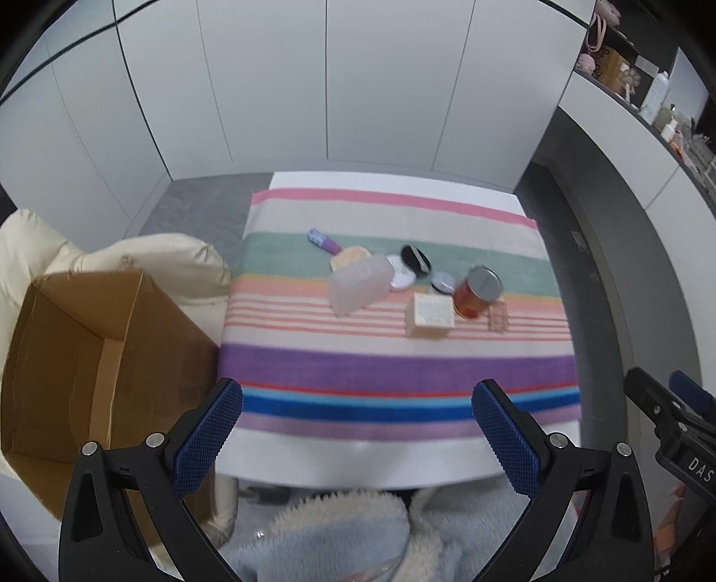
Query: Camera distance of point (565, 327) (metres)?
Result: 0.380 metres
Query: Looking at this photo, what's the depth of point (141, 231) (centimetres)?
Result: 100.1 centimetres
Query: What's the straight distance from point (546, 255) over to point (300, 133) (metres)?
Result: 1.008 metres
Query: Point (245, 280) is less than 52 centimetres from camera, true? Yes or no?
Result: yes
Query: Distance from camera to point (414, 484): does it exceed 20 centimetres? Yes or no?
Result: yes
